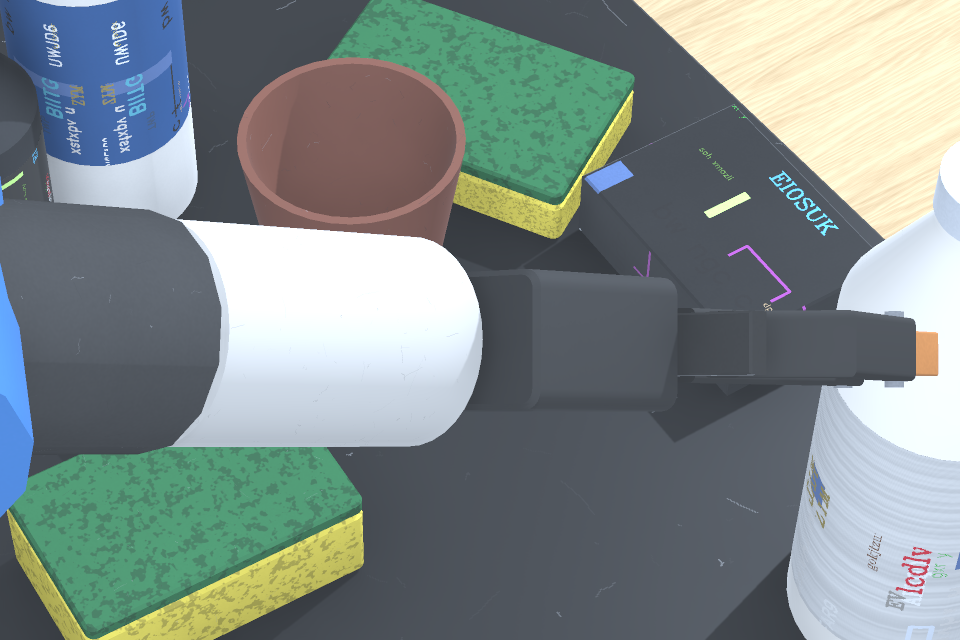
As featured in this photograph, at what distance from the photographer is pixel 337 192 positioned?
94.1 cm

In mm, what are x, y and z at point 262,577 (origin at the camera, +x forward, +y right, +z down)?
(838, -67, 80)

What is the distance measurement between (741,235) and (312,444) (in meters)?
0.381

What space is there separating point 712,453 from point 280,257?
378mm

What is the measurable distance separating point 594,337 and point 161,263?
10.9 centimetres

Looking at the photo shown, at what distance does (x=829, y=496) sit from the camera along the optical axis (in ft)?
2.616

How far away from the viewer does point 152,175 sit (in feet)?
3.069

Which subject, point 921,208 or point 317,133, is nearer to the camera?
point 317,133

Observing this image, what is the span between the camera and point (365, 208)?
3.105 feet

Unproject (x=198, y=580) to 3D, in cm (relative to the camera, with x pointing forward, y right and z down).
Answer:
(82.0, -8.5, 7.9)

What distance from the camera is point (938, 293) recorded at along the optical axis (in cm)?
72.7

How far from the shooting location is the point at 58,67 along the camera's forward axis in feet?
2.912

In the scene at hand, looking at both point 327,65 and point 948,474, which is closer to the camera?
point 948,474

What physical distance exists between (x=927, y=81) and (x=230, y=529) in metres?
1.188

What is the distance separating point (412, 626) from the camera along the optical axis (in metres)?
0.854

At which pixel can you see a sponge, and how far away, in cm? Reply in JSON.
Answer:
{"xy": [184, 538], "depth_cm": 82.9}

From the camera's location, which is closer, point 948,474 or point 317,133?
point 948,474

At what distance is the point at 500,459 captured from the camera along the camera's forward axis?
0.896 meters
